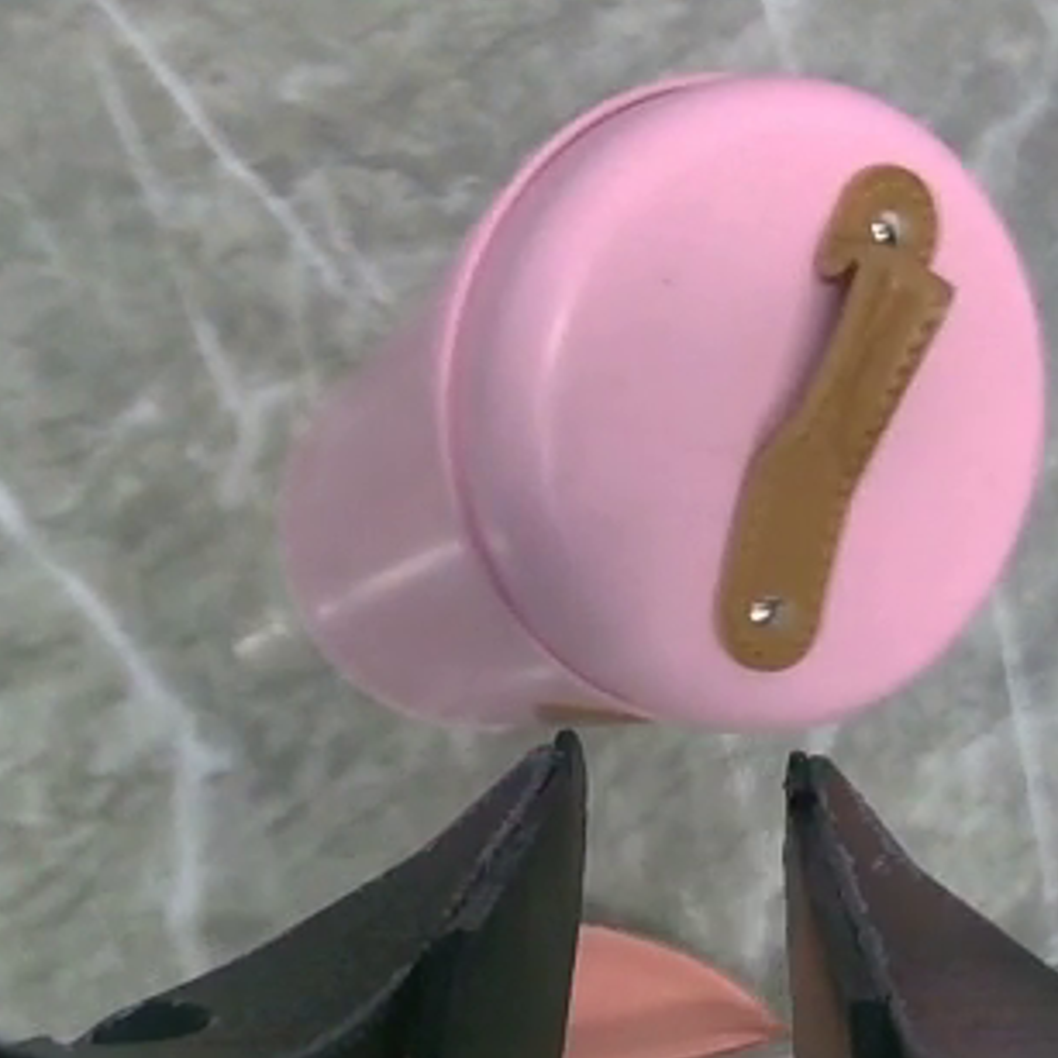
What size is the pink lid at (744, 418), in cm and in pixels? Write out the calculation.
Real size ~ 10.1 cm
Edges: (744, 80), (744, 725)
Size in pixels = 725 - 80 = 645 px
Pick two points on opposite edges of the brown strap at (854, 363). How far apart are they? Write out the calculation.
Real size ~ 8.2 cm
Edges: (753, 668), (916, 177)
Size in pixels = sqrt((916 - 753)**2 + (668 - 177)**2) = 517 px
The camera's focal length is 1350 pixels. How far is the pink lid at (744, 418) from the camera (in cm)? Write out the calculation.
Depth = focal length * real size / size in pixels = 1350 * 10.1 / 645 = 21.1 cm
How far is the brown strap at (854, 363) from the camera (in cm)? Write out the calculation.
Depth = focal length * real size / size in pixels = 1350 * 8.2 / 517 = 21.4 cm
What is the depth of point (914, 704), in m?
0.424
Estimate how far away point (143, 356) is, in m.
0.327
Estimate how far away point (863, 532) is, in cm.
22.3
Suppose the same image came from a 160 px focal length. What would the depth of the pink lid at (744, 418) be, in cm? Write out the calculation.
Depth = focal length * real size / size in pixels = 160 * 10.1 / 645 = 2.5 cm
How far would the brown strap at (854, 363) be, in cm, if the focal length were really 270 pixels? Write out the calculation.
Depth = focal length * real size / size in pixels = 270 * 8.2 / 517 = 4.3 cm
